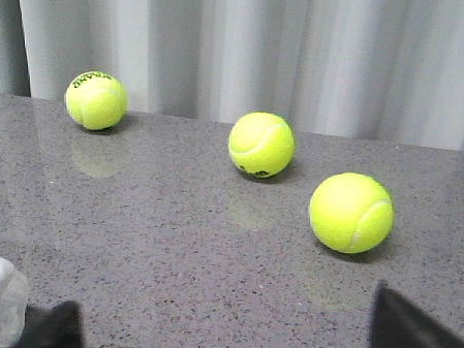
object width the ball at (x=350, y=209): 6.5 cm
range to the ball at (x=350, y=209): 39.7 cm
